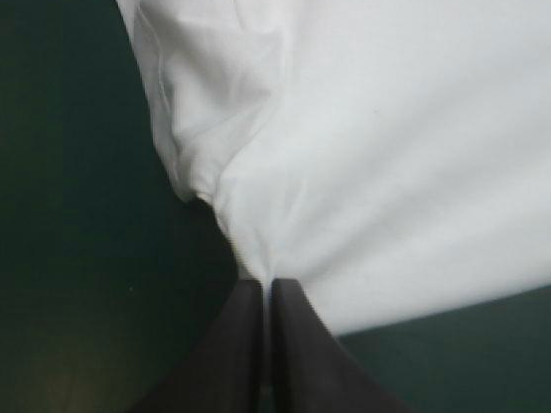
The depth of pixel (x=139, y=126) is 223 mm.
The depth of pixel (x=98, y=354) is 208 mm.
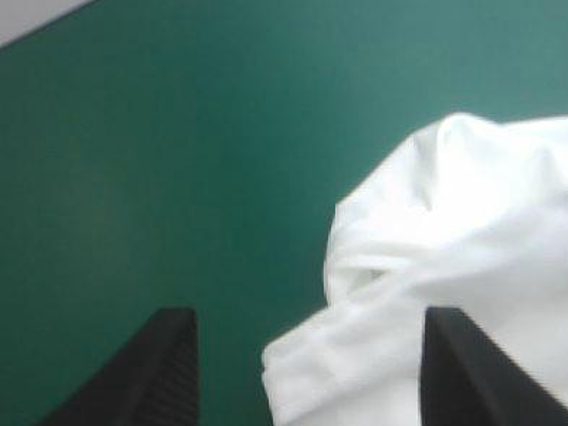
The depth of pixel (x=544, y=35) is 309 mm.
The depth of pixel (x=10, y=377) is 353 mm.
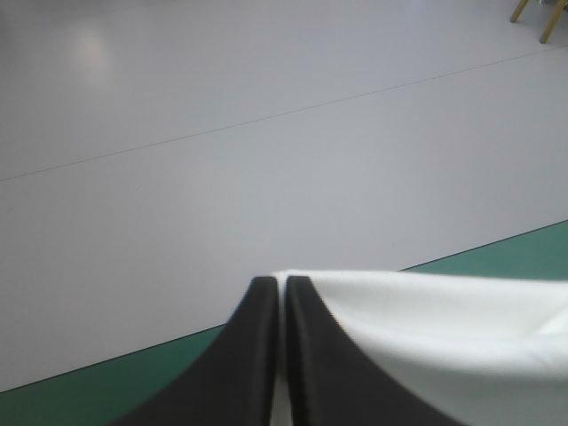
The depth of pixel (x=344, y=410) is 61 mm.
The depth of pixel (x=225, y=365) is 75 mm.
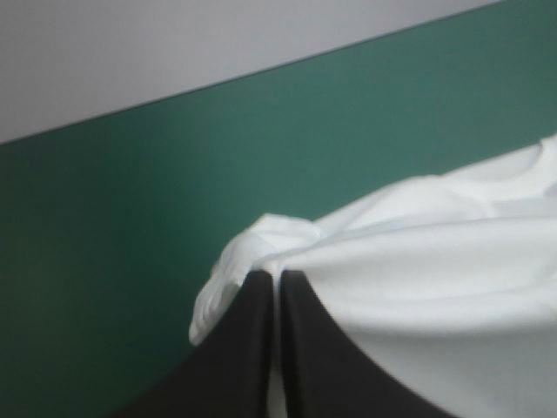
The depth of pixel (x=144, y=340) is 343 mm.
The depth of pixel (x=74, y=212) is 401 mm.
